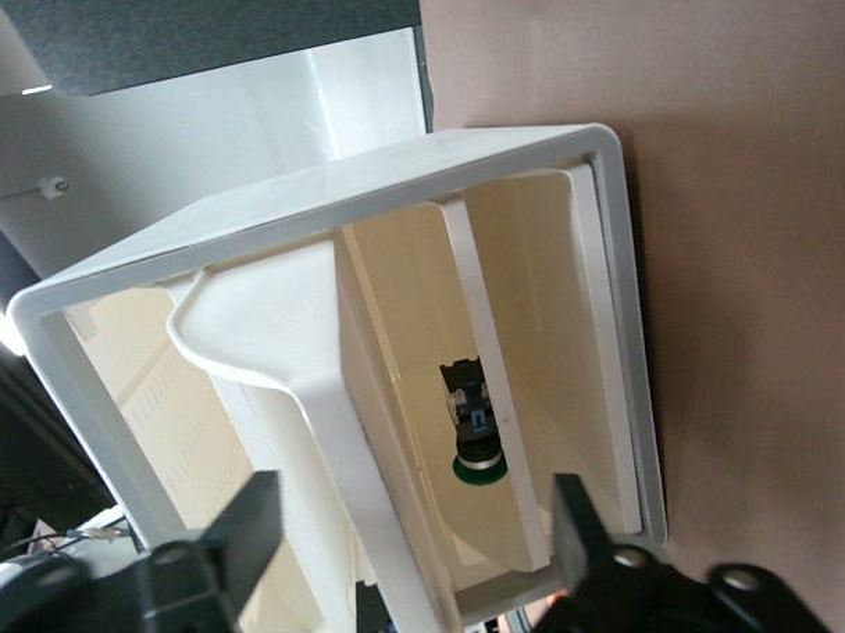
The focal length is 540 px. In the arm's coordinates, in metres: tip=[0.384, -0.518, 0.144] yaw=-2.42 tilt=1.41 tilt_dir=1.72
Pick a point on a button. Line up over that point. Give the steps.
Button: pixel (474, 432)
Spot straight below the gripper: (826, 368)
Gap right in the picture ≈ -0.057 m
Gap up in the picture ≈ -0.157 m
Picture right, in the arm's axes = (cos(yaw), sin(yaw)) = (cos(-2.42), sin(-2.42)) = (-0.751, -0.661)
Picture up, in the arm's axes = (-sin(yaw), cos(yaw)) = (0.661, -0.751)
Move = gap right * picture right + gap up * picture up = -0.057 * (-0.751, -0.661) + (-0.157) * (0.661, -0.751) = (-0.061, 0.156) m
Target = tip + move = (0.384, -0.518) + (-0.061, 0.156) = (0.323, -0.362) m
Length of the move = sqrt((-0.061)^2 + 0.156^2) = 0.168 m
Already lined up (within 0.02 m)? 0.168 >= 0.02, so no
